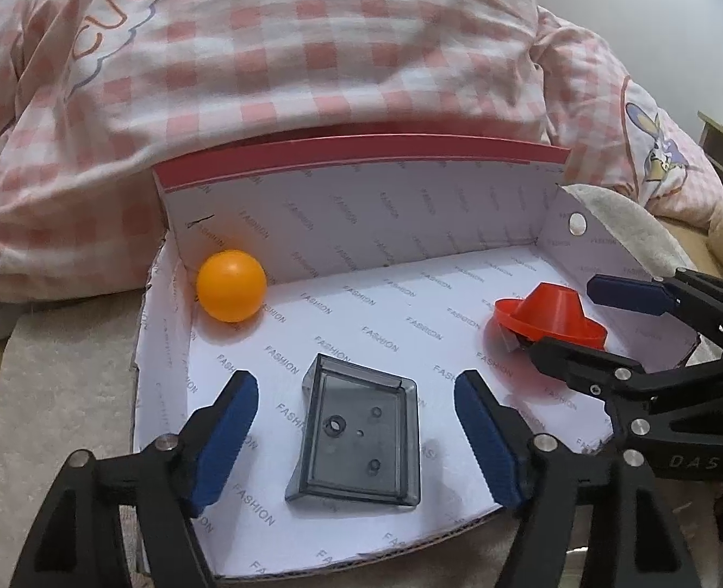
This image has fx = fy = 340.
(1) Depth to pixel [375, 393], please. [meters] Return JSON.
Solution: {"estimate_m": 0.145}
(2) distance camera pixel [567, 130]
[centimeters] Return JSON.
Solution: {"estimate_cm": 31.2}
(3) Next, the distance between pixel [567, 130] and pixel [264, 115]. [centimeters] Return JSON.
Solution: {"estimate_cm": 36.3}
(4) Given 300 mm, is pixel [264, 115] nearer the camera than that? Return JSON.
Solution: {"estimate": true}
